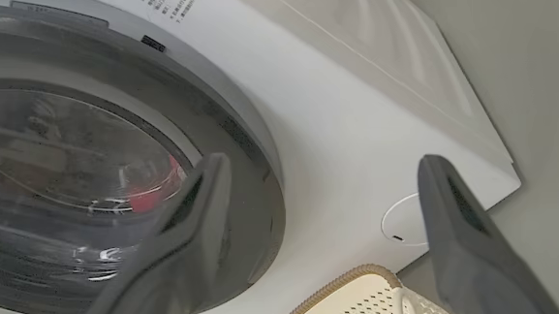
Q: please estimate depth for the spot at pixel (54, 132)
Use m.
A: 0.565 m.
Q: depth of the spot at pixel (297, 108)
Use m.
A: 0.438 m.
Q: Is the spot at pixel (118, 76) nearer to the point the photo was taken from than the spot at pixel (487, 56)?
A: Yes.
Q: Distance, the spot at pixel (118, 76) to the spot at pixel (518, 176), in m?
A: 0.460 m.
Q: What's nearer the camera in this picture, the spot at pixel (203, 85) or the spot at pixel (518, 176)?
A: The spot at pixel (203, 85).
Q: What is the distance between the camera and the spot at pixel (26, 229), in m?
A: 0.600 m.
